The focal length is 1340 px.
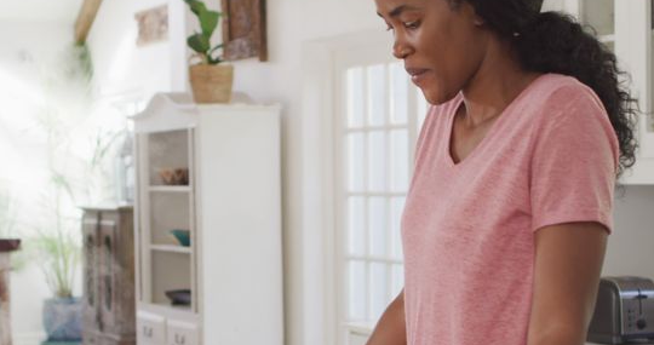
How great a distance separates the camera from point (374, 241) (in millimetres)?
5852

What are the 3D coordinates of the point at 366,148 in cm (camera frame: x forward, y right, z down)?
(593, 17, -11)

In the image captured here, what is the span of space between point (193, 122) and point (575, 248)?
4800mm

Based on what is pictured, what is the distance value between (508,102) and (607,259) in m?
2.58

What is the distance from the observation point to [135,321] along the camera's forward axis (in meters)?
8.81

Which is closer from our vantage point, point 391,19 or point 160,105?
point 391,19

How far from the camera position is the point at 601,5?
392 cm

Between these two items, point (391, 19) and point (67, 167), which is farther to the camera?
point (67, 167)

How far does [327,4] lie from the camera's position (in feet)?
19.6

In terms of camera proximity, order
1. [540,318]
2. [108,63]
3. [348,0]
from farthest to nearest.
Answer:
1. [108,63]
2. [348,0]
3. [540,318]

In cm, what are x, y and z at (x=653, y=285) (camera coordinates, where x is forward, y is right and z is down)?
(393, 96, 33)

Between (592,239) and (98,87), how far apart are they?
1066 cm

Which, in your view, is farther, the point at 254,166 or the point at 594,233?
the point at 254,166

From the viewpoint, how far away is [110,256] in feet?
29.3

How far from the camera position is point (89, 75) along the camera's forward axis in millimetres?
12013

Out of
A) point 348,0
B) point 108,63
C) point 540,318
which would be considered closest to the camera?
point 540,318

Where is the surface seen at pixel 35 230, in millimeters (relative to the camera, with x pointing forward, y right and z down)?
(11638, -2541, 507)

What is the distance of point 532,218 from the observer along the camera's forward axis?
1624mm

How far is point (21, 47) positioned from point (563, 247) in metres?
11.1

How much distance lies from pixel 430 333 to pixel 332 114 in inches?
176

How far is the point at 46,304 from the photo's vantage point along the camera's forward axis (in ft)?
36.7

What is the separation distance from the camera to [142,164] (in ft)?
22.8

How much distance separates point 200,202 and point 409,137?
1.18m
